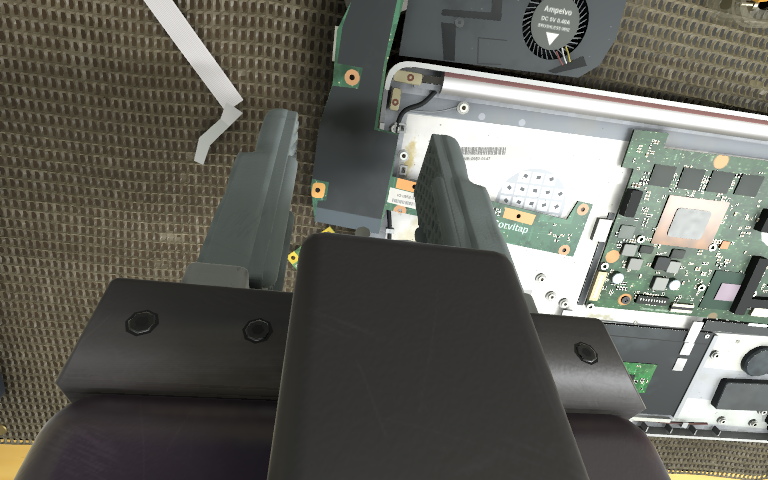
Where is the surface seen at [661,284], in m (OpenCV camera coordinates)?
(0.153, 0.025, 0.224)

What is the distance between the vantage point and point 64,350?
23.6cm

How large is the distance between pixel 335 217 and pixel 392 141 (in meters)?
0.045

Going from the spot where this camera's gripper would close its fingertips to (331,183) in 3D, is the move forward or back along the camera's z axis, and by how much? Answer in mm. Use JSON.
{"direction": "forward", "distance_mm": 34}

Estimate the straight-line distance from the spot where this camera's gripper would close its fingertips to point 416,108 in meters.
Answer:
0.048

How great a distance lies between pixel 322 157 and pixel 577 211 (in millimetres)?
132

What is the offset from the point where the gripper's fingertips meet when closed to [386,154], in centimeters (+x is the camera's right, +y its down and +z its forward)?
(1.0, -0.7, 3.2)

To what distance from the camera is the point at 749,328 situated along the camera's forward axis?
24.3cm

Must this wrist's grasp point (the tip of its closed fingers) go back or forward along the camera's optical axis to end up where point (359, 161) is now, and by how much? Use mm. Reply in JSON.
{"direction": "forward", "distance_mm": 32}

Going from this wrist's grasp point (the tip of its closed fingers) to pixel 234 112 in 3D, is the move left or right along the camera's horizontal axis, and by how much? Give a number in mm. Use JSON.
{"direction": "left", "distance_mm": 62}

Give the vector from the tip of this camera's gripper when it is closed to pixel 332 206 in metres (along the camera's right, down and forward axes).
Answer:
(-0.016, 0.017, 0.038)

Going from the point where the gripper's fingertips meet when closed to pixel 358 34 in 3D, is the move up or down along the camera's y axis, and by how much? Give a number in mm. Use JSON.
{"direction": "up", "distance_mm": 52}

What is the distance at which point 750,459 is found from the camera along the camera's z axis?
1.003 feet

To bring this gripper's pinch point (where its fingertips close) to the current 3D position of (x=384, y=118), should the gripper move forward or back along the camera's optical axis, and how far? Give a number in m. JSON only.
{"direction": "forward", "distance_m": 0.032}

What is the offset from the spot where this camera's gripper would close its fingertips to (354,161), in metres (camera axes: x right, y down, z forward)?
(-0.005, -0.004, 0.032)

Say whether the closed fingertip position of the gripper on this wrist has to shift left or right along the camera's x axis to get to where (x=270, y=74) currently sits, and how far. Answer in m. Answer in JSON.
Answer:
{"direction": "left", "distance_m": 0.044}

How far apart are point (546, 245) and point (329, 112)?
0.130 metres

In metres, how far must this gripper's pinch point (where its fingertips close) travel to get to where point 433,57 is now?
0.062

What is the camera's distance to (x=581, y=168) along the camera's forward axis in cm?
20.3

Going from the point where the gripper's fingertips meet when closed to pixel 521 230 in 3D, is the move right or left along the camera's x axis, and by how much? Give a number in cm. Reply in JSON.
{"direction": "right", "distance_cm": 8.0}
